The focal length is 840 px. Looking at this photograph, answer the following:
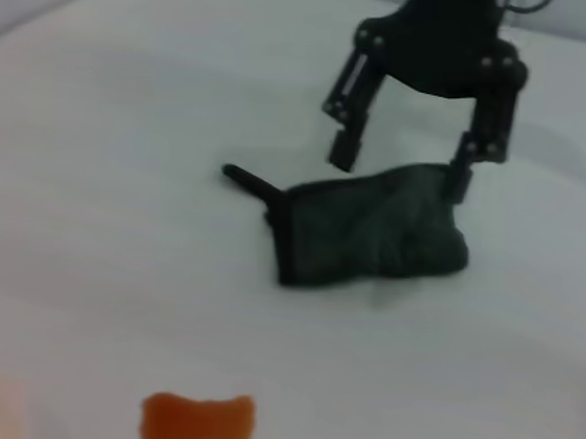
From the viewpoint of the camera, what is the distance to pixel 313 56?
73.5cm

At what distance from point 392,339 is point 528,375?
0.230 ft

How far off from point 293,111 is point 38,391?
32.3 cm

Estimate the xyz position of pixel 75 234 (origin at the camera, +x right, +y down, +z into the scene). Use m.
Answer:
(-0.122, 0.008, 0.483)

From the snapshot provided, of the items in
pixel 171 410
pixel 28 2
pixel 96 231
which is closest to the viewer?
pixel 171 410

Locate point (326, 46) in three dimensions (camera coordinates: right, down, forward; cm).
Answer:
(3.0, -15.7, 75.6)

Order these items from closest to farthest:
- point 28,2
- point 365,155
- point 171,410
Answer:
point 171,410, point 365,155, point 28,2

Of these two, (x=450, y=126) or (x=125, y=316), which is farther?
(x=450, y=126)

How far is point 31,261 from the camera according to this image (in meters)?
0.46

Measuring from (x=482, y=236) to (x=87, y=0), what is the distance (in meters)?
0.45

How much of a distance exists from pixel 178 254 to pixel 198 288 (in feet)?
0.11

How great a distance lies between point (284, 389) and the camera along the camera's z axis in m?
0.40

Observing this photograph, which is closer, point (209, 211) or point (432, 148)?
point (209, 211)

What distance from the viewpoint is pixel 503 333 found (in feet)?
1.49

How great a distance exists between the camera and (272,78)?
0.69 meters

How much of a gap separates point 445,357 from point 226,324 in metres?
0.11

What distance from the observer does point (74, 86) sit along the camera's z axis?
0.63 m

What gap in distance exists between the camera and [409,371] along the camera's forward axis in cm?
42.0

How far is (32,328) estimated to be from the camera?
1.370ft

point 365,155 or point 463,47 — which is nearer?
point 463,47

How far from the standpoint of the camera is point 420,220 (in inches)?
19.56

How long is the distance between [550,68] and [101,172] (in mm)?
444

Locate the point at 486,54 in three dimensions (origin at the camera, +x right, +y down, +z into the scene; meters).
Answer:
(0.095, -0.081, 0.408)
